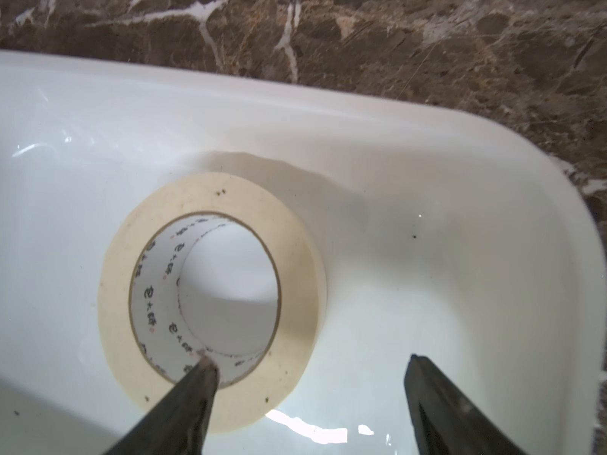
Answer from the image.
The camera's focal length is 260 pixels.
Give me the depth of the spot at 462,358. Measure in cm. I'd estimate 13 cm.
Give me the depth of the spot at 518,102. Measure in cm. I'd estimate 14 cm.
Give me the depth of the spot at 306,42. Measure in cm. I'd estimate 17 cm.
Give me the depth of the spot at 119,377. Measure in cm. I'd estimate 13 cm.
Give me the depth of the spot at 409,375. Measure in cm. I'd estimate 9 cm.
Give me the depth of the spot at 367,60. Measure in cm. I'd estimate 16 cm.
